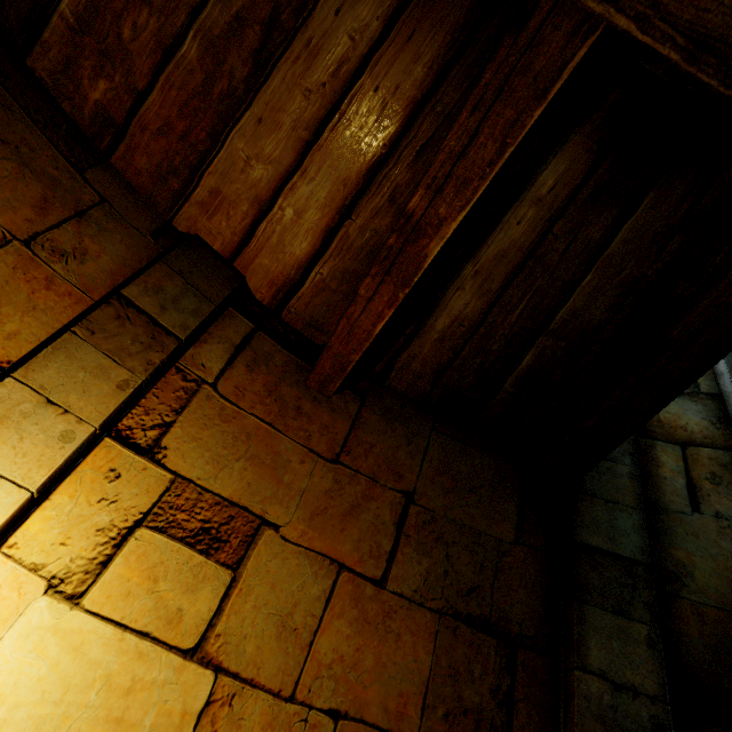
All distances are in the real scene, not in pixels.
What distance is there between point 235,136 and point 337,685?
317 cm

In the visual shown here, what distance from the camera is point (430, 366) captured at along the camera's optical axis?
2922 mm

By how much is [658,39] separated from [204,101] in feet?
6.77

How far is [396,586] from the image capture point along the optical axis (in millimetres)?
2400

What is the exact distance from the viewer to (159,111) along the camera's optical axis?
7.10 ft

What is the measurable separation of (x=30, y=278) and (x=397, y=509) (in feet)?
8.98

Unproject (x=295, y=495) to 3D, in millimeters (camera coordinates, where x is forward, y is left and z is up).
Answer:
(2535, 487, -899)

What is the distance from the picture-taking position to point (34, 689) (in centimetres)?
163

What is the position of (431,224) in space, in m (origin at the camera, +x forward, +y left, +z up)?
(1.64, -0.29, 0.63)

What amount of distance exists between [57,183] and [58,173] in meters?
0.07

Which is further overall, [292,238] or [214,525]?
[292,238]

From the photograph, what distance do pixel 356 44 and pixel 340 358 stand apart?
1677mm

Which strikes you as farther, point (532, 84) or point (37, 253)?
point (37, 253)

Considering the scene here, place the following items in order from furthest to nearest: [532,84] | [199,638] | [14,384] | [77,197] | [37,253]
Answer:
[77,197]
[37,253]
[199,638]
[14,384]
[532,84]

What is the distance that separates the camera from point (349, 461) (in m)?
2.80

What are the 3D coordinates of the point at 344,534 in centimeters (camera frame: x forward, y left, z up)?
(251, 14, -116)

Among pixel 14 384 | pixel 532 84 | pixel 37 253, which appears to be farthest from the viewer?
pixel 37 253

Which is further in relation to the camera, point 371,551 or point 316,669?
point 371,551

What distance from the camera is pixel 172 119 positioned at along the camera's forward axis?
85.6 inches

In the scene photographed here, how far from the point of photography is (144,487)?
7.02ft

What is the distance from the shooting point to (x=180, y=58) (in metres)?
1.91

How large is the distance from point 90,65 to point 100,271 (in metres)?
1.16

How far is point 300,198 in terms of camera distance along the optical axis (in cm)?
225
